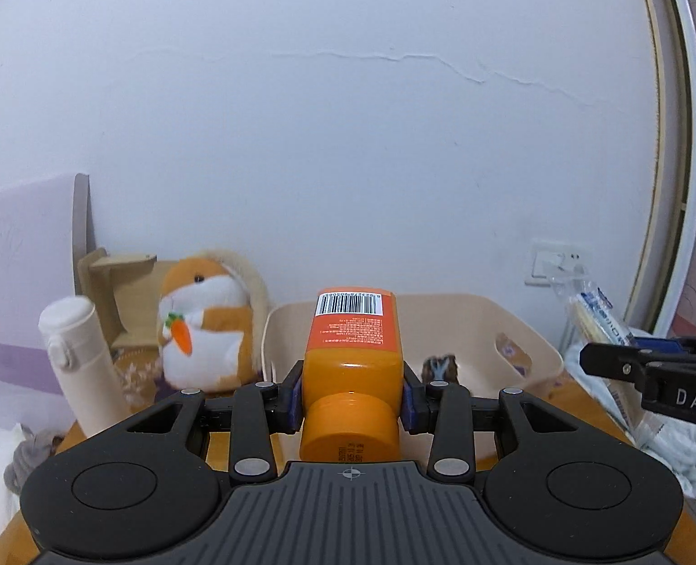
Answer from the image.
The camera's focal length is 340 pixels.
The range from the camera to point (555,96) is 46.3 centimeters.
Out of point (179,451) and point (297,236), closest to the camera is point (179,451).
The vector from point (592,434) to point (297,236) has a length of 49.0 centimeters.
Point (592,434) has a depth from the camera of 6.0 centimeters.
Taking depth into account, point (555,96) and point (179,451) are 69.1 centimeters apart.
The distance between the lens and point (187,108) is 42.2 centimeters.
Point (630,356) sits 12.0 centimeters from the camera.
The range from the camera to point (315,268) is 54.0 centimeters.
